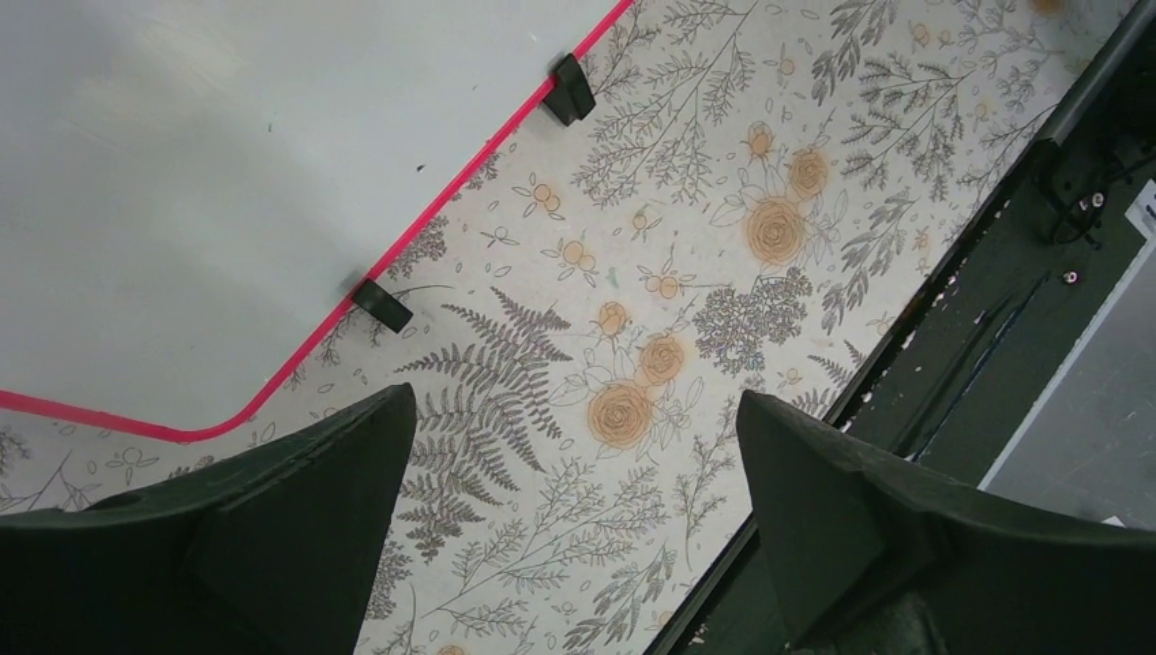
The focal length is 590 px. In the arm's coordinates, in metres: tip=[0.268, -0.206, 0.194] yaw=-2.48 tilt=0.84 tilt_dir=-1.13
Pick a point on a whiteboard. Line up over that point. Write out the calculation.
Whiteboard: at (239, 137)
Going straight down, the gripper lands at: (497, 347)
Offset right in the picture ≈ -0.100 m
Offset up in the picture ≈ 0.084 m
Picture right, in the arm's axes = (cos(yaw), sin(yaw)) = (cos(-2.48), sin(-2.48)) = (-0.789, -0.614)
Picture up, in the arm's axes = (-sin(yaw), cos(yaw)) = (0.614, -0.789)
Move = offset right × picture right + offset up × picture up = -0.100 × (-0.789, -0.614) + 0.084 × (0.614, -0.789) = (0.130, -0.005) m
New position = tip + move = (0.268, -0.206) + (0.130, -0.005) = (0.398, -0.211) m
Distance to move = √(0.130² + (-0.005)²) = 0.130 m
Lined up before the move (within 0.02 m)? 0.130 ≥ 0.02, so no
